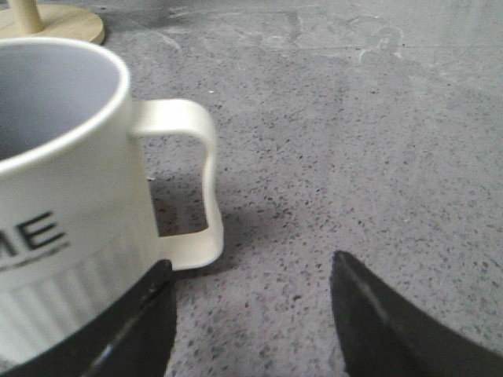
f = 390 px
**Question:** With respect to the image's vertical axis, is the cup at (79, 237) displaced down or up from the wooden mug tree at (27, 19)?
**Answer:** down

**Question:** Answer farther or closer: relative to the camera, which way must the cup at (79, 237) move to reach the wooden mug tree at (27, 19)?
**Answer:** farther

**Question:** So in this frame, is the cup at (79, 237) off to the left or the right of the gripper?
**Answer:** left

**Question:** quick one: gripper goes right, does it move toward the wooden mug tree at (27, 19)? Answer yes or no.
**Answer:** No

